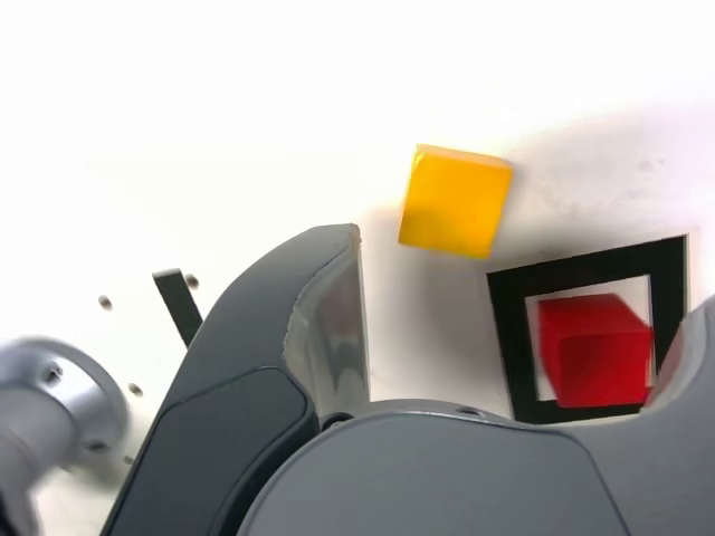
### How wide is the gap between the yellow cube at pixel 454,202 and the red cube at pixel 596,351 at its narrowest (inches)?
Around 2in

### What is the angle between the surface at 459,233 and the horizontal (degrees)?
Around 1 deg

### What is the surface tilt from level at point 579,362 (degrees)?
Around 3 deg

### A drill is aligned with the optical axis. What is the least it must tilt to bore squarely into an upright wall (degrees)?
Around 67 deg

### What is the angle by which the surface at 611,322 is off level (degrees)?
Around 89 deg

